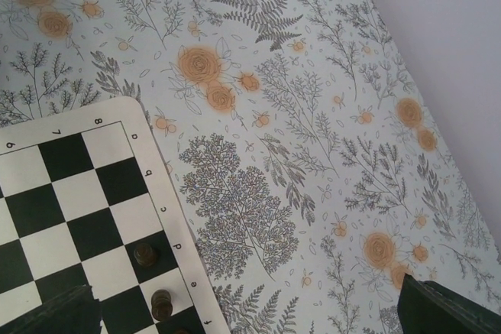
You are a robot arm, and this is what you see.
Q1. Looking down the gripper's axis, how far ahead of the tips is the board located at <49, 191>? Use cm. A rough figure will do.
A1. 18 centimeters

Q2. How far apart are the jaw tips and the dark brown pawn located at <161, 298>? Use cm. A rough figure will do.
A2. 19 centimeters

Q3. How far left or right should I steer the arm to line up with the board? Use cm. A rough figure will do.
A3. 18 centimeters to the left

